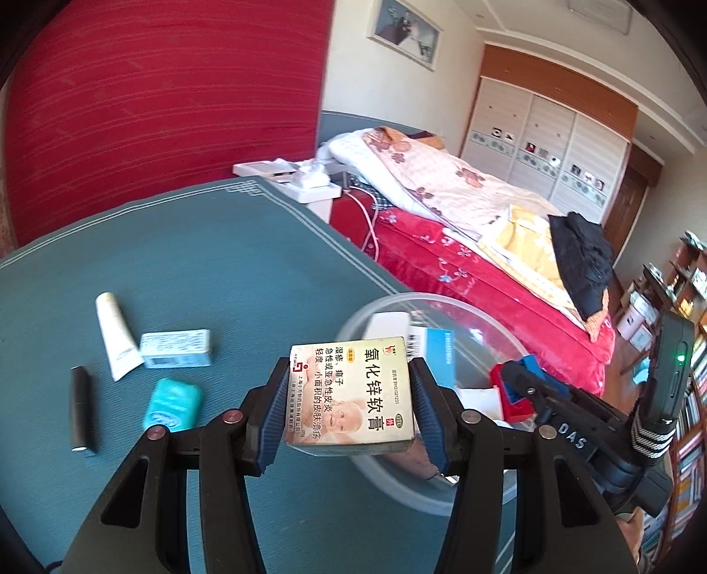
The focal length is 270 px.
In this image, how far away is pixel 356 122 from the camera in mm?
1754

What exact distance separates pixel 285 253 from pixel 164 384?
241mm

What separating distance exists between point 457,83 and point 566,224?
2.681 m

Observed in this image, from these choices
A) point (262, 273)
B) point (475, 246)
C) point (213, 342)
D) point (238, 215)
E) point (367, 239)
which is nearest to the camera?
point (213, 342)

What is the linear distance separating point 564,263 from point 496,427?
4.372 ft

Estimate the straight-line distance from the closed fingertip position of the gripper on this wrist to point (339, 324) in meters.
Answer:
0.158

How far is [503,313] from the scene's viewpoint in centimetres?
110.3

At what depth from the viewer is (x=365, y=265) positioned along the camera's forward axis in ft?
1.269

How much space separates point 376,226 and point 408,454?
1.369 meters

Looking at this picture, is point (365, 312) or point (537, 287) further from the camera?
point (537, 287)

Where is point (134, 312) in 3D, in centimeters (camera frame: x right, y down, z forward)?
(-23.0, 2.0, 22.9)

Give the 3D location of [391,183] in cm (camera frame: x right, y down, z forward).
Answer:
(24.4, -61.2, 138.5)

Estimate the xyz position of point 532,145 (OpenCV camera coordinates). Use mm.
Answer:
(2489, -1999, 2594)

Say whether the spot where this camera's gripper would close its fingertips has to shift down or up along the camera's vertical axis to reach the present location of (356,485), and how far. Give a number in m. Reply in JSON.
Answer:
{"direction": "down", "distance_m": 0.107}

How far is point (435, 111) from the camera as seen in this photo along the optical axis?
248.2cm

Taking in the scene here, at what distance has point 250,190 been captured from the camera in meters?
0.519

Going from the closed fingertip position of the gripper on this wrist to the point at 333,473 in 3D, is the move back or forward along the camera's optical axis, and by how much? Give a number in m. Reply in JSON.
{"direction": "forward", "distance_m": 0.039}

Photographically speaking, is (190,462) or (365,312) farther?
(365,312)

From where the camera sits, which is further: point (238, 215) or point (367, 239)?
point (367, 239)

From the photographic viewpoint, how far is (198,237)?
1.167ft

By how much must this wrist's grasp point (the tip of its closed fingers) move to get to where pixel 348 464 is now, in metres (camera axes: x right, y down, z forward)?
(0.002, 0.094, 0.047)

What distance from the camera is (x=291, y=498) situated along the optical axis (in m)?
0.148

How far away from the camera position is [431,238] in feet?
4.293

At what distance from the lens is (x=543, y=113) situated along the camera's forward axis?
2249 millimetres

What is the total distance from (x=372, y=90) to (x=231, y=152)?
1439mm

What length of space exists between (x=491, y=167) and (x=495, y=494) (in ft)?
13.710

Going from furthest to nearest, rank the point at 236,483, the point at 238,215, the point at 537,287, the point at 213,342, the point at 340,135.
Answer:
the point at 340,135 > the point at 537,287 > the point at 238,215 > the point at 213,342 > the point at 236,483
